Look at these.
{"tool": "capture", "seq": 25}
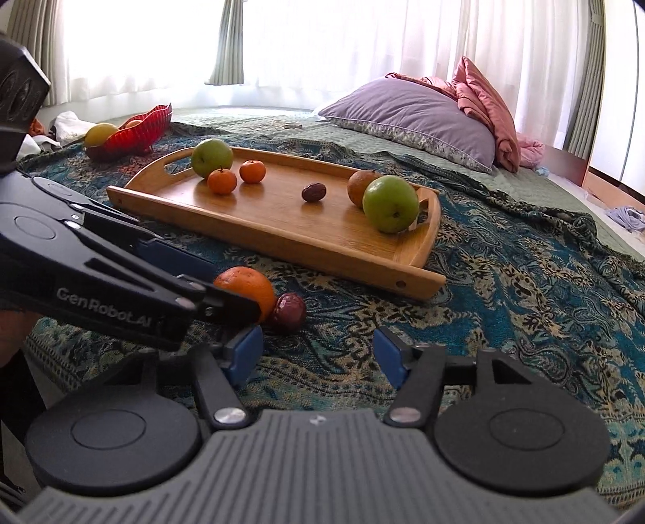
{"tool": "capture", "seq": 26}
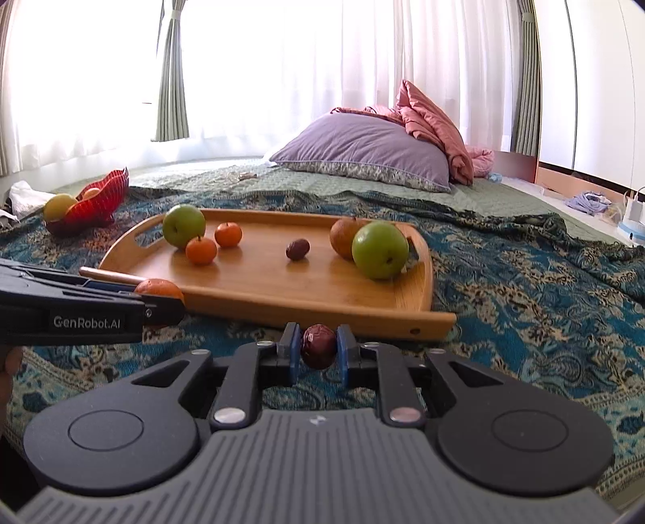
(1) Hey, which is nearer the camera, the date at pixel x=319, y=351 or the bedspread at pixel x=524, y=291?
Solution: the date
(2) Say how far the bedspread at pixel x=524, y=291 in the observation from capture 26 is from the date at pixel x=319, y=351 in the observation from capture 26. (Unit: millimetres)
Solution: 306 millimetres
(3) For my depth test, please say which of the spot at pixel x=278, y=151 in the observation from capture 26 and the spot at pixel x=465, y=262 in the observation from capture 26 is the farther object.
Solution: the spot at pixel x=278, y=151 in the observation from capture 26
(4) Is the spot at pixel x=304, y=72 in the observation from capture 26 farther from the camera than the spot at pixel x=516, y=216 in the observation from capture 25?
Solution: yes
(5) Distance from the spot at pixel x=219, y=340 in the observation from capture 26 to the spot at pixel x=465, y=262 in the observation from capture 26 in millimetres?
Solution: 302 millimetres
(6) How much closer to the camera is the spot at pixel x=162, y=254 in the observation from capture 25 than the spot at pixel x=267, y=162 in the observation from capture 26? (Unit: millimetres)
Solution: 1074 millimetres
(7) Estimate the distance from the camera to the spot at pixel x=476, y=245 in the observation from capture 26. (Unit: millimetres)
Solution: 430 millimetres
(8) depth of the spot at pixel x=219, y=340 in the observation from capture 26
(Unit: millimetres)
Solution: 218 millimetres
